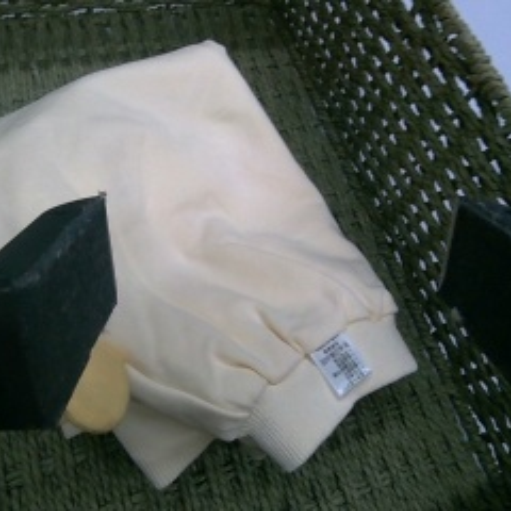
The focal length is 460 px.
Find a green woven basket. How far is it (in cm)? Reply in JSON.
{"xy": [382, 92], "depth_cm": 23.9}
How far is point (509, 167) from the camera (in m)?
0.17
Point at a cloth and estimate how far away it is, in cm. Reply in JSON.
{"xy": [250, 326], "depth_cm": 17.9}
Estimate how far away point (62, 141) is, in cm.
19.1
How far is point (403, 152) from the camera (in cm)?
23.2
